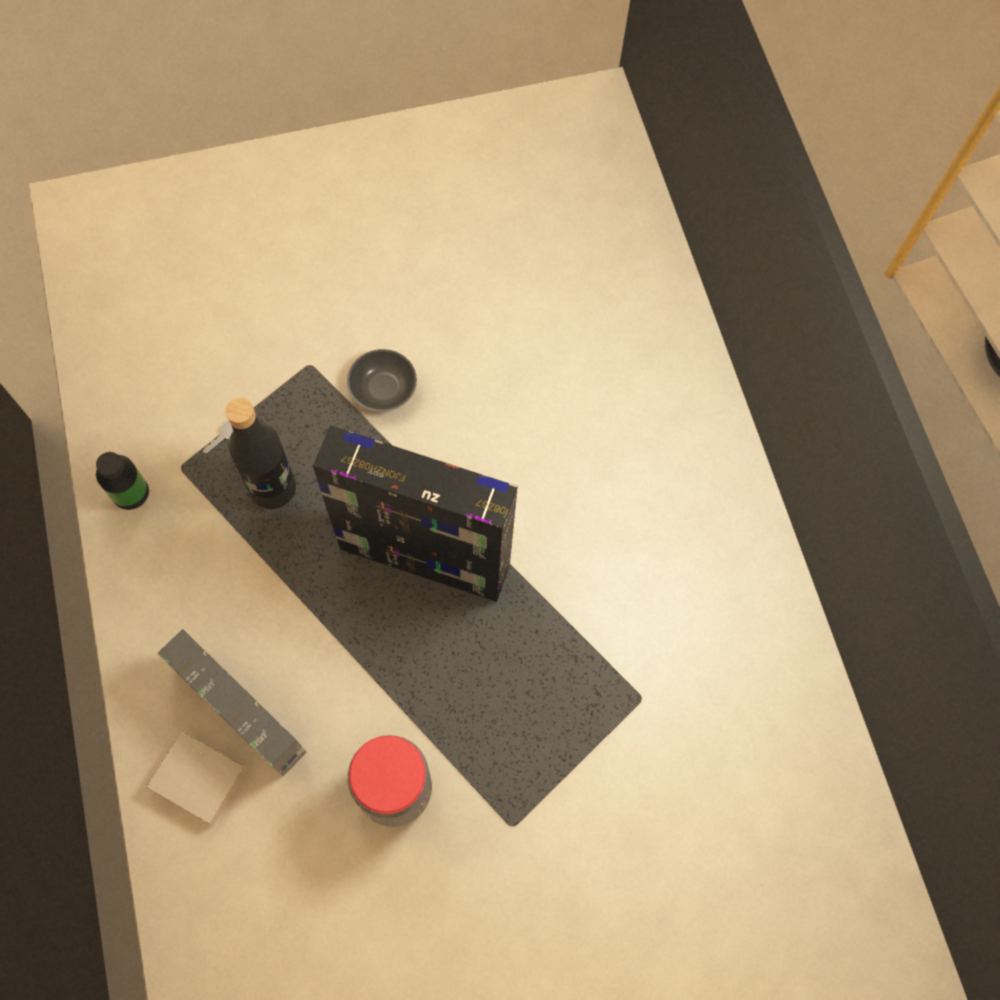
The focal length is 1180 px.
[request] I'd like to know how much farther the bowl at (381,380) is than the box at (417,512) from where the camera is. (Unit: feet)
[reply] Approximately 1.0 feet
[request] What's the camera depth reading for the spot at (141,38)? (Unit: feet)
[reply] Approximately 8.6 feet
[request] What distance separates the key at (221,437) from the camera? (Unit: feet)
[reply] Approximately 5.0 feet
